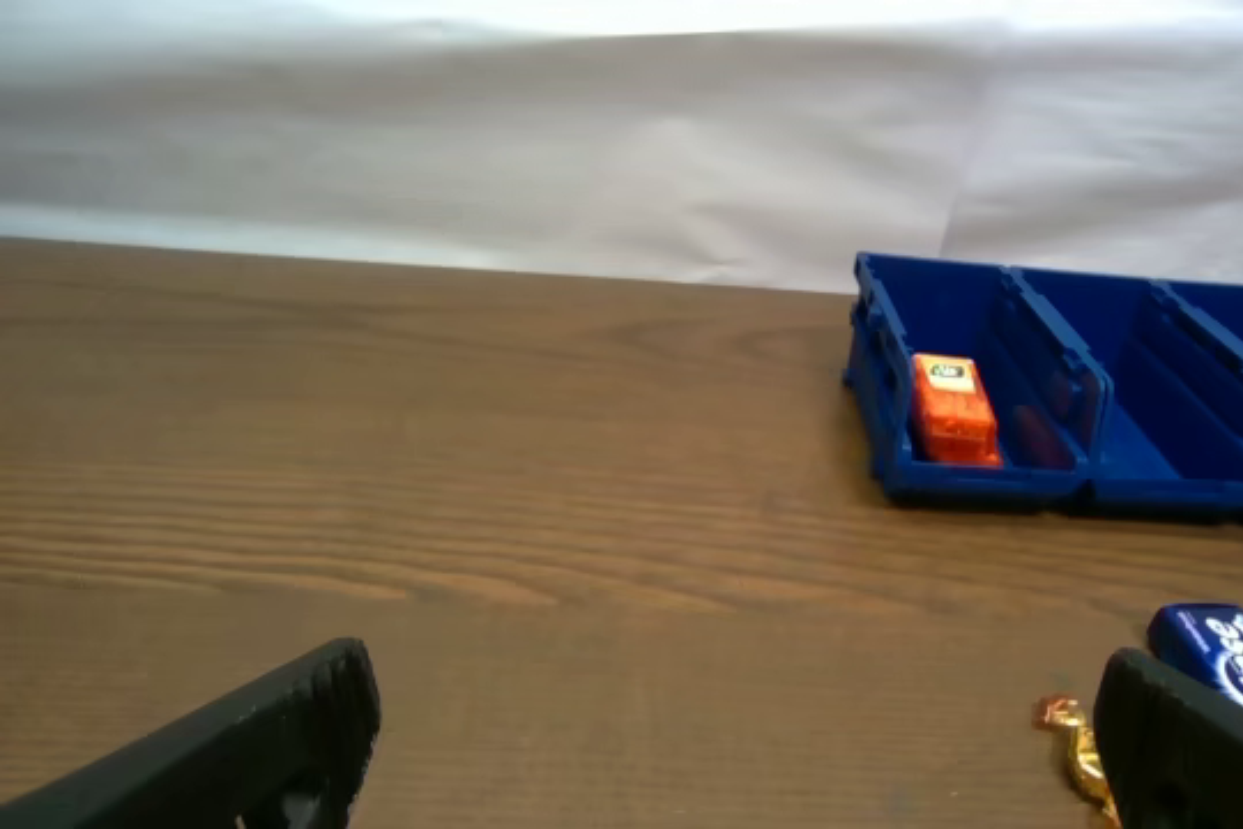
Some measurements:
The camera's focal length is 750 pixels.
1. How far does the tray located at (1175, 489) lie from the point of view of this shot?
~38.0 centimetres
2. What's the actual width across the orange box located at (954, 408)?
~4.2 centimetres
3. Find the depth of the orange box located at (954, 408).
~39.5 centimetres
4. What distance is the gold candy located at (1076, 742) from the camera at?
~27.6 centimetres
